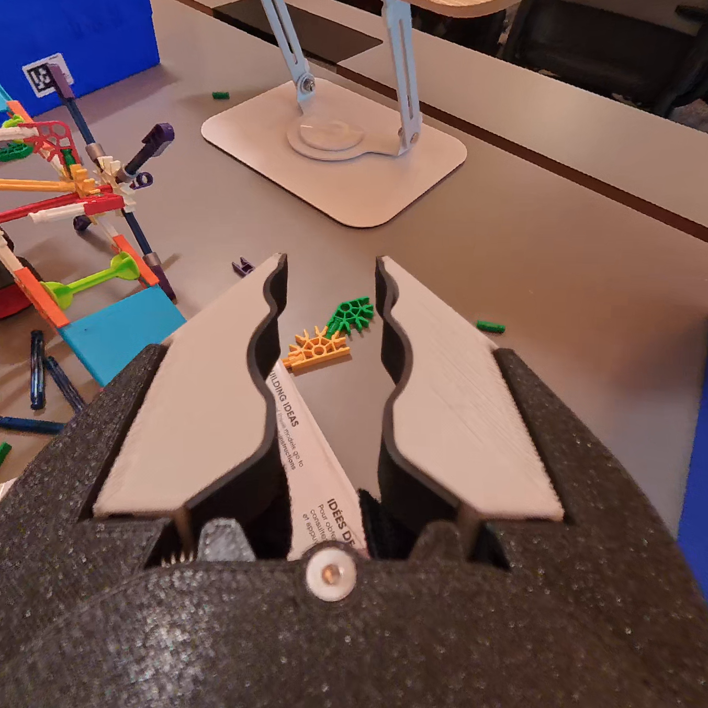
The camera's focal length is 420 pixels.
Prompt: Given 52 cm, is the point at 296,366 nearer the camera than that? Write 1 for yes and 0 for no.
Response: 1

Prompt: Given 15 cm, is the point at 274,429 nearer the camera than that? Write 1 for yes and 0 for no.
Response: 1

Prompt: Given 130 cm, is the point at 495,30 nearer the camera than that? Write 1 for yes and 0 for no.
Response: 0

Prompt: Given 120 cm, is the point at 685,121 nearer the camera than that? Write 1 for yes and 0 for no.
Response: 0

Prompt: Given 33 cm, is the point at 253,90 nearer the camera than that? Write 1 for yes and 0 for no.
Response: 0

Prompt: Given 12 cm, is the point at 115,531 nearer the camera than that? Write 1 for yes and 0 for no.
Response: 1

